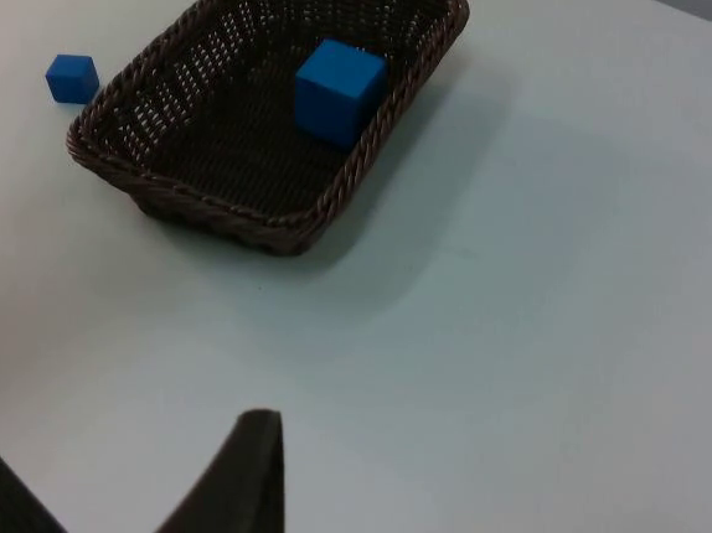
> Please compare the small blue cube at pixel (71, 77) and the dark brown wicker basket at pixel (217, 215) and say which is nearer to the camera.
the dark brown wicker basket
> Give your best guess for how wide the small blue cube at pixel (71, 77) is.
around 4.0 cm
